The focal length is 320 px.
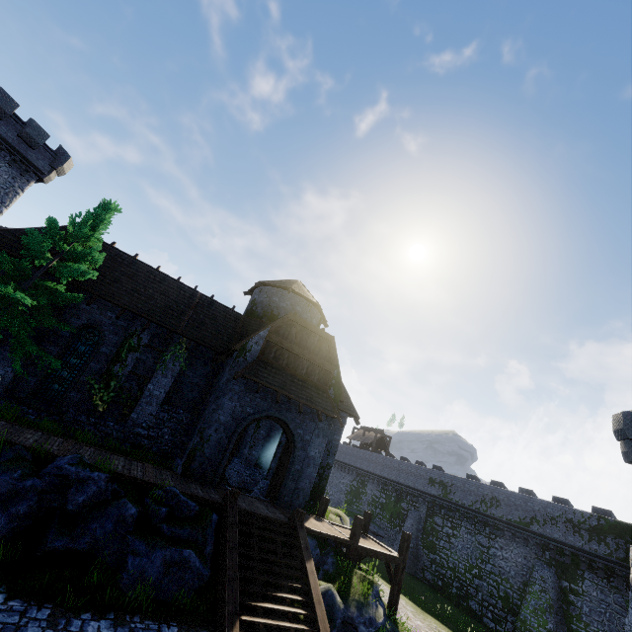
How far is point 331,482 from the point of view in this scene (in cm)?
5069

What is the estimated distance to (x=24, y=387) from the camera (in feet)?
45.5

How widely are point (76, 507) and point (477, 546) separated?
3363 cm

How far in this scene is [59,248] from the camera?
13398mm

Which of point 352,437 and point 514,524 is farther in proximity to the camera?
point 352,437

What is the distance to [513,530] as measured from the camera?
27062 mm

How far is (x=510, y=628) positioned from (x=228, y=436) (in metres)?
28.4

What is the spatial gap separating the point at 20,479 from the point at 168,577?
15.2 feet

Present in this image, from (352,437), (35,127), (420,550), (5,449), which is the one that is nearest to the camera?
(5,449)

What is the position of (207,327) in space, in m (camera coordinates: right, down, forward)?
(-6.26, 0.66, 18.28)

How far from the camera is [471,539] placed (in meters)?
29.7

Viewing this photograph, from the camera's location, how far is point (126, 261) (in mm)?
17891

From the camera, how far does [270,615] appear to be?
371 inches

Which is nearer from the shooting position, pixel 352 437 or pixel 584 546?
pixel 584 546

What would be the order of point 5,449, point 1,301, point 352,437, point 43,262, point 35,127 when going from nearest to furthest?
point 5,449, point 1,301, point 43,262, point 35,127, point 352,437

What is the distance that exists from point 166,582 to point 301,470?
8.18 meters

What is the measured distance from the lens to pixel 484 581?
27.3 meters

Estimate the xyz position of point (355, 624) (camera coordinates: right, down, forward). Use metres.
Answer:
(1.30, 10.28, 10.52)

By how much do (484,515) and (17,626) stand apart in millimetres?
34149

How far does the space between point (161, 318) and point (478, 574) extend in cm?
3388

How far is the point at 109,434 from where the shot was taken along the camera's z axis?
14.7 m

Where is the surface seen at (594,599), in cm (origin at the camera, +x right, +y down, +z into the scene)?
(1905, 1939, 2158)

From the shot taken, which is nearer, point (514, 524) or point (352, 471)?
point (514, 524)
